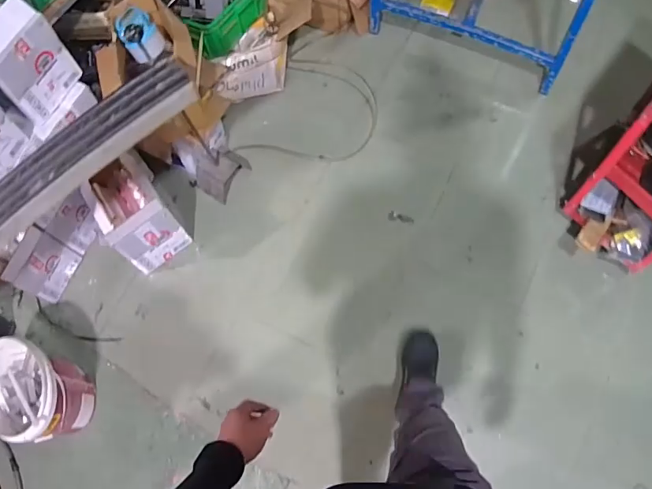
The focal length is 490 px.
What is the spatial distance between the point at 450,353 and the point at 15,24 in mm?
1577

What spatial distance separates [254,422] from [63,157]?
1.793 ft

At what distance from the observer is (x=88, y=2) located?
4.854 feet

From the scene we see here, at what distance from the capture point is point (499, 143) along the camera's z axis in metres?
1.72

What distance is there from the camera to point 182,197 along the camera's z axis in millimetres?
1728

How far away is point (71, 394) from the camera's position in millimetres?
1286

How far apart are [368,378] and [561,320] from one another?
0.69 meters

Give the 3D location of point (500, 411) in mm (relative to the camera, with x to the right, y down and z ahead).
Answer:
(548, 536, 1406)

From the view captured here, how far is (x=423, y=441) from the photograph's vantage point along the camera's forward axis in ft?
2.69

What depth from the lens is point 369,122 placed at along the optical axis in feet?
5.88

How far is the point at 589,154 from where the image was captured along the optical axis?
162.6 cm

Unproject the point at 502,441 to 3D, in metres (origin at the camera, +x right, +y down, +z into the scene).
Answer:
(0.549, 0.624, 1.362)

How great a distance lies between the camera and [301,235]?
167.4 cm

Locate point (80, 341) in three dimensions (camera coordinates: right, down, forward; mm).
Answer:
(-863, 354, 1541)

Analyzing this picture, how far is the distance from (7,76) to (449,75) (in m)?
1.59

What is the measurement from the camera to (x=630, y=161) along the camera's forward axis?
4.151ft

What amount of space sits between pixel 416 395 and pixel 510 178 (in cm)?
89.9
